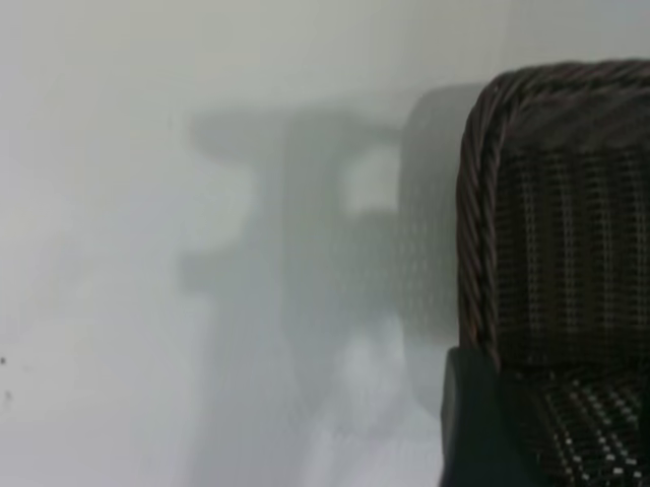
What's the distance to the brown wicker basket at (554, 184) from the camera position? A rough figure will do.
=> 35 cm
